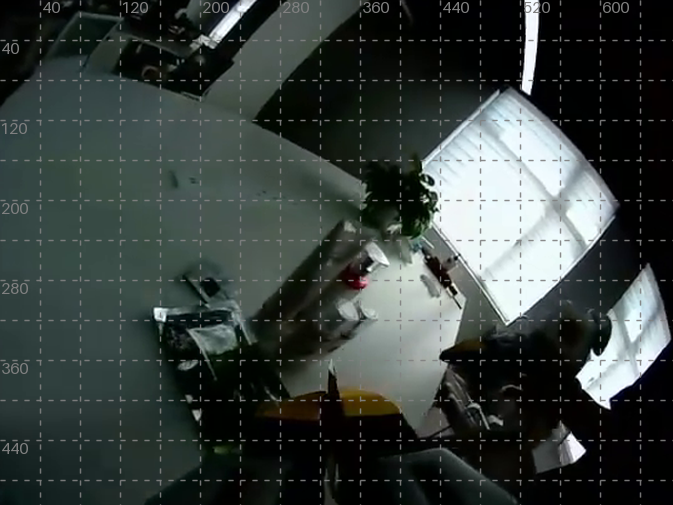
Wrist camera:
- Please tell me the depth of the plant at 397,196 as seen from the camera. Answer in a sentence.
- The depth of the plant at 397,196 is 103.8 cm.
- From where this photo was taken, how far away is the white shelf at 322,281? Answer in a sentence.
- The range from the camera to the white shelf at 322,281 is 28.5 cm.
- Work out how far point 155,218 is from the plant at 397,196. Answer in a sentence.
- The vector from point 155,218 to the plant at 397,196 has a length of 90.5 cm.
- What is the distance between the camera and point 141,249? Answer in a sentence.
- Point 141,249 sits 25.7 cm from the camera.
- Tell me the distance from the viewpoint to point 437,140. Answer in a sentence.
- The camera sees point 437,140 at a depth of 237.5 cm.
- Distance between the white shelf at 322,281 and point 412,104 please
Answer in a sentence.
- The Euclidean distance from the white shelf at 322,281 to point 412,104 measures 286.8 cm.
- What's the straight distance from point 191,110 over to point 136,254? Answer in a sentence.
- The straight-line distance between point 191,110 and point 136,254 is 65.6 cm.
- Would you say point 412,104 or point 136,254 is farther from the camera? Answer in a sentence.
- Comparing point 136,254 and point 412,104, the more distant object is point 412,104.
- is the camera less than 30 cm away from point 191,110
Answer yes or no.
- no
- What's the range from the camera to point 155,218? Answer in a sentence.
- Along the camera's viewing axis, point 155,218 is 30.5 cm out.
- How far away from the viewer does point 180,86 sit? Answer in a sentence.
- Measured from the camera, point 180,86 is 143.4 cm away.
